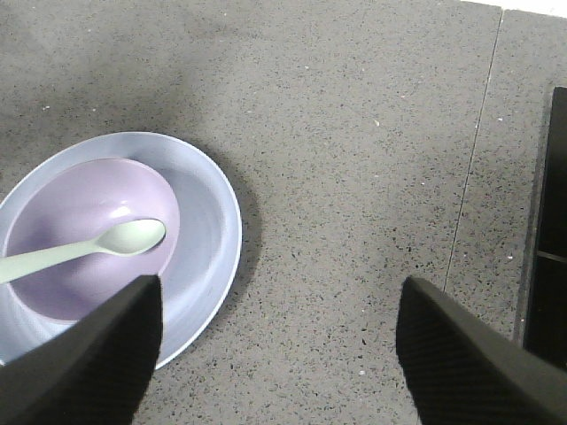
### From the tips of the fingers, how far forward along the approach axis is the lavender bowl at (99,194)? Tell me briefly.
Approximately 26 cm.

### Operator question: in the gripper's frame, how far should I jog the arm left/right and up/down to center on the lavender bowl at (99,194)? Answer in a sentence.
It's 16 cm to the left and 6 cm down in the gripper's frame.

